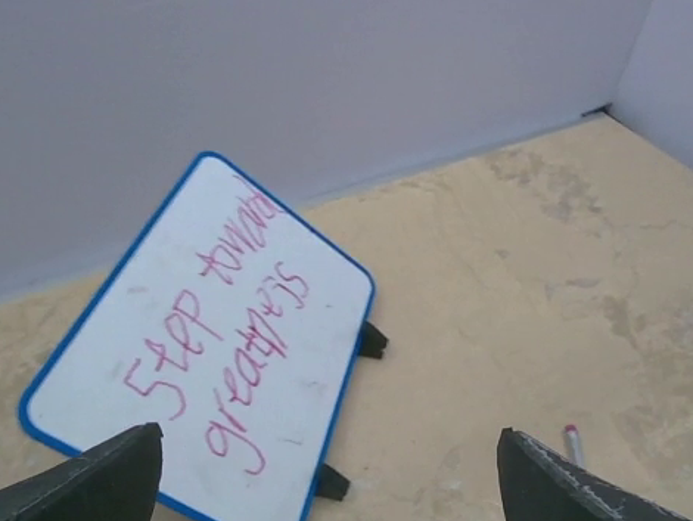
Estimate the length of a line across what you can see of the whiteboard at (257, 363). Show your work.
True span ≈ 21.1 cm
Opposite edges: (103, 285), (341, 406)
Span in pixels = sqrt((341 - 103)^2 + (406 - 285)^2) = 267 px
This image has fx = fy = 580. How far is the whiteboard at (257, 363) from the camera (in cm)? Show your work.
Distance = focal length * true span / span in pixels = 580 * 21.1 / 267 = 45.8 cm
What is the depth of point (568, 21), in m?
0.742
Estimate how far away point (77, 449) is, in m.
0.349
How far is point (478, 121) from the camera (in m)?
0.790
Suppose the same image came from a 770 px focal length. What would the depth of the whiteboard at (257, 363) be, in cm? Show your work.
Distance = focal length * true span / span in pixels = 770 * 21.1 / 267 = 60.9 cm
